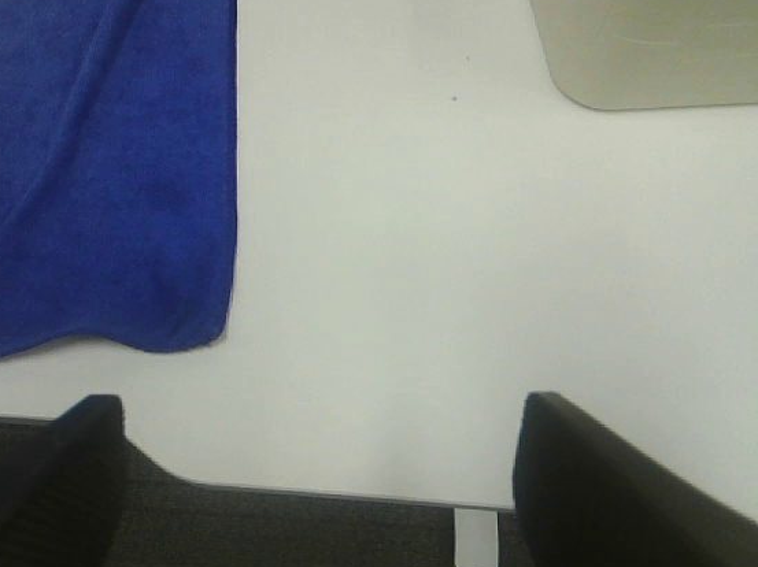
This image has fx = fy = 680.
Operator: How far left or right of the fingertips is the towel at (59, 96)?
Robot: left: 15.3 centimetres
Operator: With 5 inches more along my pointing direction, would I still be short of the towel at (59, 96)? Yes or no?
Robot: yes
